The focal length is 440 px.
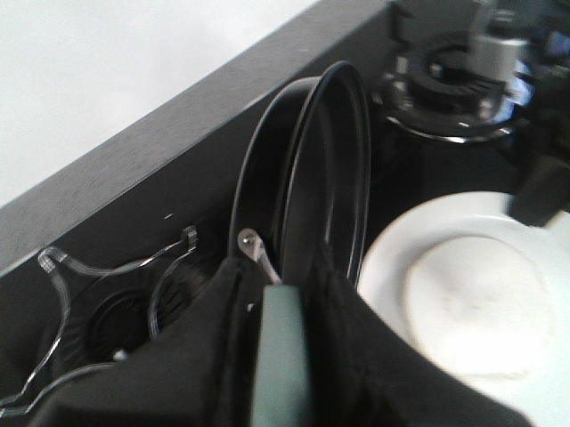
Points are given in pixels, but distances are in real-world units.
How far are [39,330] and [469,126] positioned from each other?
0.475m

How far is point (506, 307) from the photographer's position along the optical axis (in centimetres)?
31.2

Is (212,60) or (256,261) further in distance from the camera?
(212,60)

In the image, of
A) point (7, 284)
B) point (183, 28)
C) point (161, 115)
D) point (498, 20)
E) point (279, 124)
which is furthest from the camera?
point (161, 115)

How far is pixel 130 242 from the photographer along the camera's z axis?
449 mm

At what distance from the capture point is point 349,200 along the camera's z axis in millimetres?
288

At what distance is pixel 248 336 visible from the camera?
0.094 m

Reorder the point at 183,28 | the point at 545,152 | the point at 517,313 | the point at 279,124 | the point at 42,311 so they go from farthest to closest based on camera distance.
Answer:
the point at 183,28, the point at 42,311, the point at 517,313, the point at 545,152, the point at 279,124

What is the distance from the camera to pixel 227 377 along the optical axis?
70mm

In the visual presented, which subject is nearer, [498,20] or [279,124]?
[279,124]

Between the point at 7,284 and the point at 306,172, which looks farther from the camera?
the point at 7,284

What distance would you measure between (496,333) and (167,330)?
11.54 inches

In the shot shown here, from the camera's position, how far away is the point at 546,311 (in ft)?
1.015

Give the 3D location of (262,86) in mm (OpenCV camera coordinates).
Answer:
(-32, -145, 593)

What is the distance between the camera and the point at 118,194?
508 mm

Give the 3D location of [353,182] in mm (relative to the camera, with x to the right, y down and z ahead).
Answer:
(44, -7, 286)

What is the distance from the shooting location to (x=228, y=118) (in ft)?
1.856

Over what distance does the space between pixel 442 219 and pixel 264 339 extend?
0.920 ft

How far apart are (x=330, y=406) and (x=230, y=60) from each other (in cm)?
59.7

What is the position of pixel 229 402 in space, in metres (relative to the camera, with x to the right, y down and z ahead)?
(-0.009, 0.032, 0.067)

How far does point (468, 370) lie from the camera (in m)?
0.302

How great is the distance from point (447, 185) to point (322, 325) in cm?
37.6

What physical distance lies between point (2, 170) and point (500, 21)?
51.6 centimetres
